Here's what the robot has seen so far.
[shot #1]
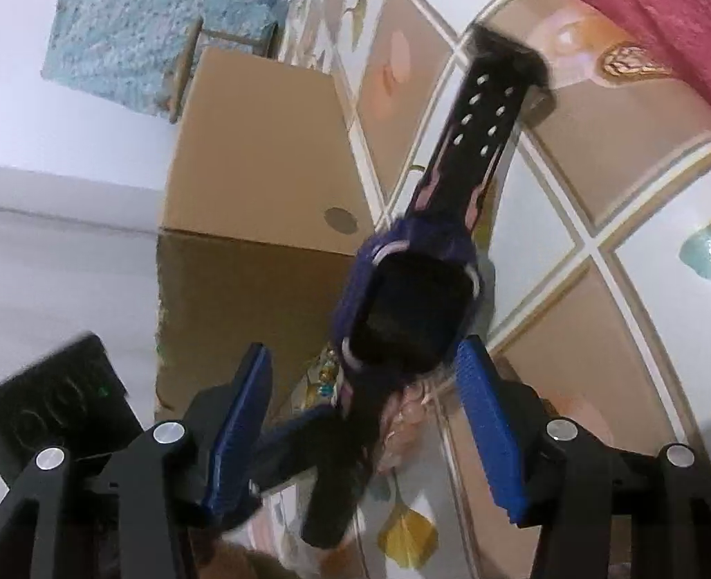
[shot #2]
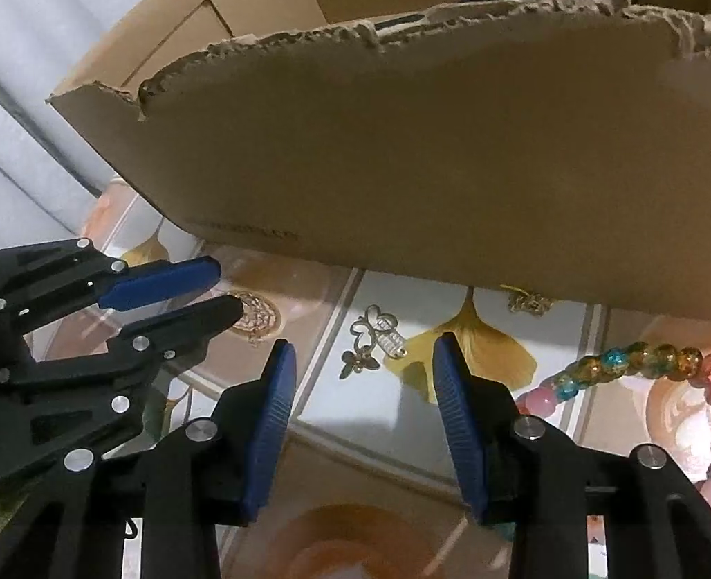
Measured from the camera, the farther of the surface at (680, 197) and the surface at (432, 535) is the surface at (432, 535).
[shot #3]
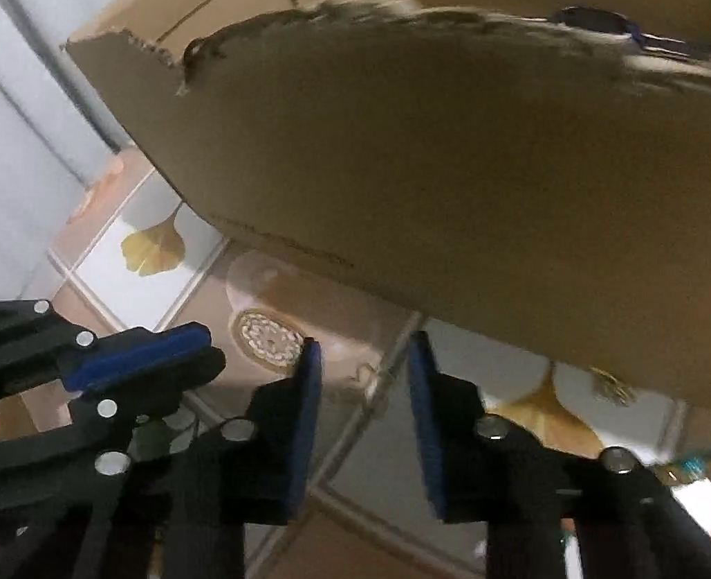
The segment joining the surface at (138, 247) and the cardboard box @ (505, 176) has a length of 20.8 cm.
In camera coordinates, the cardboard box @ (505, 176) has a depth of 6.4 cm.
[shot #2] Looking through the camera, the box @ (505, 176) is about 9.2 cm away.
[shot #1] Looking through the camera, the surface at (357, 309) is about 11.8 cm away.
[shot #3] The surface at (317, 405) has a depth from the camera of 10.2 cm.
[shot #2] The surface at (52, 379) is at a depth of 12.3 cm.
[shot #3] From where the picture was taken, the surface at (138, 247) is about 21.5 cm away.
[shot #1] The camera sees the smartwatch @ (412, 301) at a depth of 11.7 cm.
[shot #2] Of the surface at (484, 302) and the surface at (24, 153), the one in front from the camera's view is the surface at (484, 302).
